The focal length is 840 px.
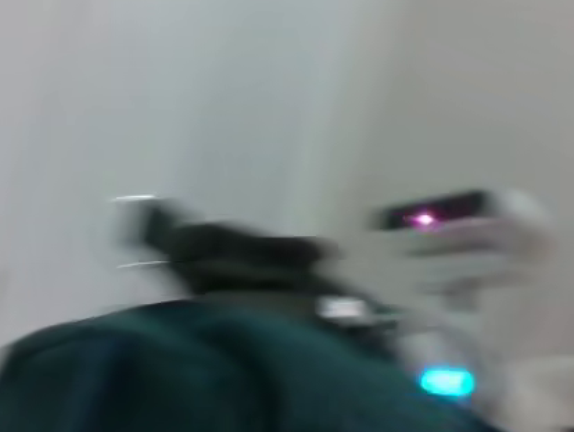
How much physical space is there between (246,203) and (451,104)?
622mm

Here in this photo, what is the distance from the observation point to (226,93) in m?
0.907

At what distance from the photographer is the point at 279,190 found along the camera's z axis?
113.5 centimetres

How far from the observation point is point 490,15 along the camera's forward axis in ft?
4.943

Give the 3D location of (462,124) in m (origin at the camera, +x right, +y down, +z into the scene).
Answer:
(0.312, -0.164, 1.527)

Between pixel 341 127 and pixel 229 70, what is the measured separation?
1.413ft

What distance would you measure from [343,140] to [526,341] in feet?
1.704

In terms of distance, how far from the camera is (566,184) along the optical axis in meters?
1.516

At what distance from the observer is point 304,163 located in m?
1.188

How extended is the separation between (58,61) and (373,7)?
73.2 cm

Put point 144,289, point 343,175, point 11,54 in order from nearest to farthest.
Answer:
point 11,54 < point 144,289 < point 343,175

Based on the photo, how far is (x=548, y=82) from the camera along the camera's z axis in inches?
59.18

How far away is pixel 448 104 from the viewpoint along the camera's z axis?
5.014ft

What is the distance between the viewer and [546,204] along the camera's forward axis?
1522mm

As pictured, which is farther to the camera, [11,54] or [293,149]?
[293,149]

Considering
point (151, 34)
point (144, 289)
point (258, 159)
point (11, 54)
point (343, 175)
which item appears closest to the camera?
point (11, 54)

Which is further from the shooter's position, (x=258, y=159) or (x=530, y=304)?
(x=530, y=304)

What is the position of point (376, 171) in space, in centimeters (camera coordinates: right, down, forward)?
(16.3, -8.1, 155.2)

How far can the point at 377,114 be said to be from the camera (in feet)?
4.763

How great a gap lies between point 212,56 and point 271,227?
0.347m

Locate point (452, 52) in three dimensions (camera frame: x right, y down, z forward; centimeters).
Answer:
(29.4, -29.2, 151.9)

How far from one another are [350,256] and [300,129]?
466 mm

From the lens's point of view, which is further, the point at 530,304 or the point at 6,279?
the point at 530,304
